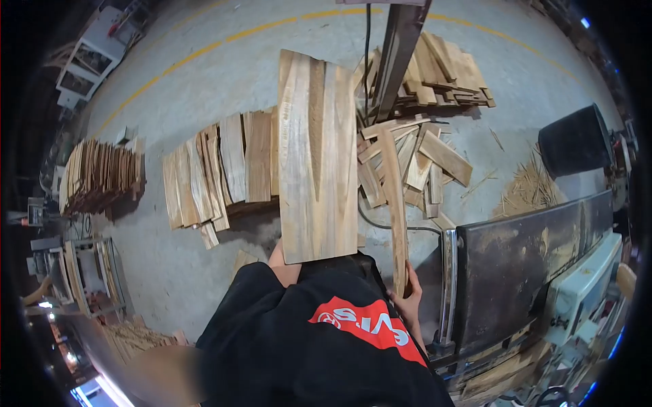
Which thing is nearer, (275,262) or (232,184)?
(275,262)

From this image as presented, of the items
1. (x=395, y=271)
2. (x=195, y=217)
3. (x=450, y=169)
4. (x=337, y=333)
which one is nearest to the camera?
(x=337, y=333)

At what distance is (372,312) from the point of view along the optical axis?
0.303m

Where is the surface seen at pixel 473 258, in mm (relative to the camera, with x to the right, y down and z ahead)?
(443, 153, 495)

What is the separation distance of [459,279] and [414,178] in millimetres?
879

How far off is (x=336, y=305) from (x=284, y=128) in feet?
1.154

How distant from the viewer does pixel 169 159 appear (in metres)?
1.050

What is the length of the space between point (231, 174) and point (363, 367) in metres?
1.030

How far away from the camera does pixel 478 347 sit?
0.456 metres

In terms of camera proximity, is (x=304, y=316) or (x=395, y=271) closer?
(x=304, y=316)

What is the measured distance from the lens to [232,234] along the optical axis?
58.76 inches

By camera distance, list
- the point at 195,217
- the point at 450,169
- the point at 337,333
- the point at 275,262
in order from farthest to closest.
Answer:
the point at 450,169 → the point at 195,217 → the point at 275,262 → the point at 337,333

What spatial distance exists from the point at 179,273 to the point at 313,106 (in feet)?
6.031

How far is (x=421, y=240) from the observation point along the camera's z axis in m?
1.354

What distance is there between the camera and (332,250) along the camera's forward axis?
465 mm

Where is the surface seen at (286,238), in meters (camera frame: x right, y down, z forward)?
(-0.077, 0.062, 0.413)

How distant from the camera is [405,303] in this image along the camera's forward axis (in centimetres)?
47.7

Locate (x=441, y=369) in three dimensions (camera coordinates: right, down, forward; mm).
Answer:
(389, 544, 456)

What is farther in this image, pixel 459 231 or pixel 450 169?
pixel 450 169

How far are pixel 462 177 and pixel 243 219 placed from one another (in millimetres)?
1687

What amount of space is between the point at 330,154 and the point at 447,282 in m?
0.499

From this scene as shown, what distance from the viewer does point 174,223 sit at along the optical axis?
1044mm

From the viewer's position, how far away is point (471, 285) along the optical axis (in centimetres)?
48.9
